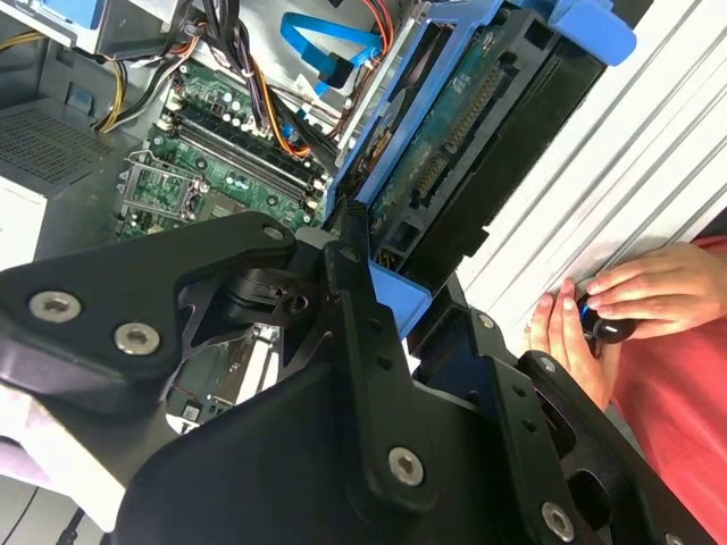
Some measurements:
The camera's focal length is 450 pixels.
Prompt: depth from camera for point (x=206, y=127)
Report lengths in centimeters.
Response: 40.5 cm

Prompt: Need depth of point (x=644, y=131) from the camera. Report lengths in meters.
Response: 0.432 m

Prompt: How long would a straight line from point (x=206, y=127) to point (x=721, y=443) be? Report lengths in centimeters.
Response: 67.9 cm

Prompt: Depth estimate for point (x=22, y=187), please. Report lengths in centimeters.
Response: 29.9 cm

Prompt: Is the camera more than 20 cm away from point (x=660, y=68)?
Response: Yes

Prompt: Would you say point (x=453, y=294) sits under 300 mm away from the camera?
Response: Yes

